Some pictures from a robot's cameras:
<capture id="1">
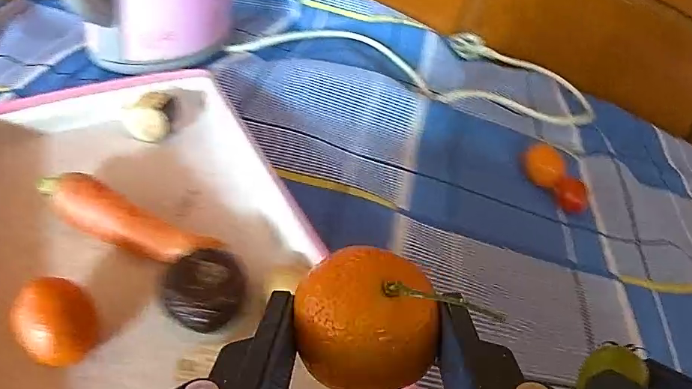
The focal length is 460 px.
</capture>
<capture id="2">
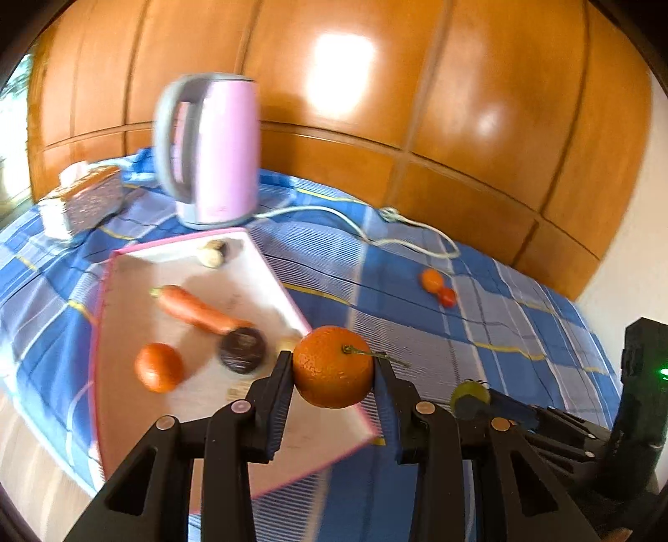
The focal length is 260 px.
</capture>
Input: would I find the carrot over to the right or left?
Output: left
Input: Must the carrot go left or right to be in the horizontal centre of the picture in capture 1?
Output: right
